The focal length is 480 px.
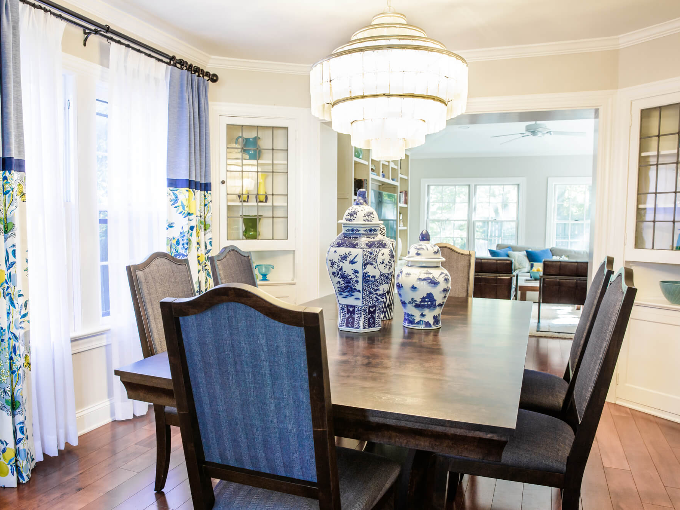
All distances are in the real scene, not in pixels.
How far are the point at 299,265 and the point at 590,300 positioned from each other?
2.37 meters

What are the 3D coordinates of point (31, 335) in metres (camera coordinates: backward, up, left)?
(-2.41, -0.40, 1.54)

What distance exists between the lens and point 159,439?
81.2 inches

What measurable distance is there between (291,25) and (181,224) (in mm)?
1511

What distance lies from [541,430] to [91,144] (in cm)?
276

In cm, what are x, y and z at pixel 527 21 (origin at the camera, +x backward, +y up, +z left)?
(-299, 146, -118)

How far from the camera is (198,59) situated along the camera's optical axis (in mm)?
3605

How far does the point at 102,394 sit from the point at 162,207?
1.23 meters

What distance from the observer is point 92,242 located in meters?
2.87

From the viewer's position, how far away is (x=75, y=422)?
8.44 ft

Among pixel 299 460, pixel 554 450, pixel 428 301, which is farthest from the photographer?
pixel 428 301

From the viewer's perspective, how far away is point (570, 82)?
337cm

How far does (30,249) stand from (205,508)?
1809mm

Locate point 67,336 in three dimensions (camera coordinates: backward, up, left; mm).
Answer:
(-2542, -431, 1441)

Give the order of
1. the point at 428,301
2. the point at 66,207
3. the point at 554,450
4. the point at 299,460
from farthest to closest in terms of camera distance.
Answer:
the point at 66,207, the point at 428,301, the point at 554,450, the point at 299,460

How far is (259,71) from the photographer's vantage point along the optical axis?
385 centimetres

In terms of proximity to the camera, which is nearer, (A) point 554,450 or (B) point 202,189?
(A) point 554,450

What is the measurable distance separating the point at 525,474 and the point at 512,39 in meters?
2.92

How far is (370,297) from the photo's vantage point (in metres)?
1.85

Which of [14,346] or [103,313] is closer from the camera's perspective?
[14,346]

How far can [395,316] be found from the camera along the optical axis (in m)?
2.25

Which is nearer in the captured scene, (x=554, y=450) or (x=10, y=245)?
(x=554, y=450)

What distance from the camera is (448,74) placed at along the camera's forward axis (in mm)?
2025
